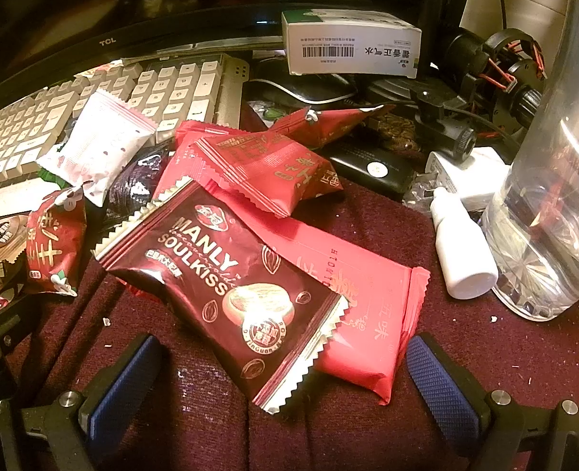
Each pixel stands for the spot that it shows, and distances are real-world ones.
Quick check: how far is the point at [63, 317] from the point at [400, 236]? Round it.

Around 17 cm

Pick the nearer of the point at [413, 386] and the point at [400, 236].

The point at [413, 386]

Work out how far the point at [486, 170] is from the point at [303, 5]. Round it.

Around 21 cm

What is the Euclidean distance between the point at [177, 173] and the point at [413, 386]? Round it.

Around 15 cm

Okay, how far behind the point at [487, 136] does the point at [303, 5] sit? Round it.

Around 6 cm

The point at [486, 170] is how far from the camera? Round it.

Around 15 cm

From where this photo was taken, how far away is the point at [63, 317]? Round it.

Around 11 cm

